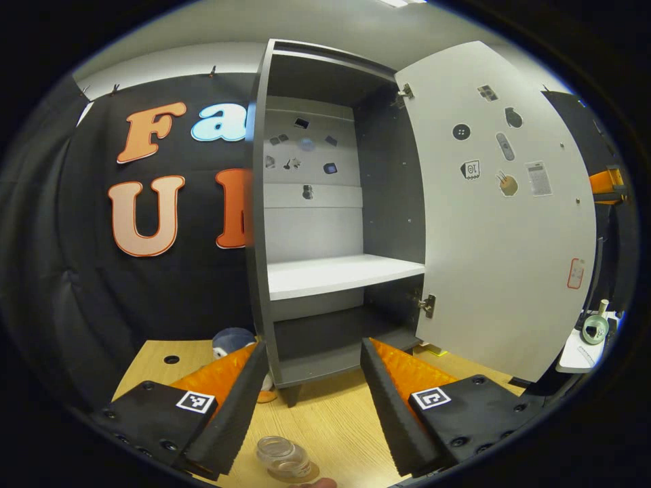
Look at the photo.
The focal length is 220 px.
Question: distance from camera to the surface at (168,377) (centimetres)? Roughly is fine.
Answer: 37

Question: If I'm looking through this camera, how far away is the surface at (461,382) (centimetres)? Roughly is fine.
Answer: 6

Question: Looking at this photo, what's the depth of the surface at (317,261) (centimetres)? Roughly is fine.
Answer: 55

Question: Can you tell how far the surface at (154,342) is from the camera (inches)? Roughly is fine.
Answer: 21

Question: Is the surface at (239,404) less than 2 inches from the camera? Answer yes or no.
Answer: no

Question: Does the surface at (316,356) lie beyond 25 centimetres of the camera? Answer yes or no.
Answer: yes

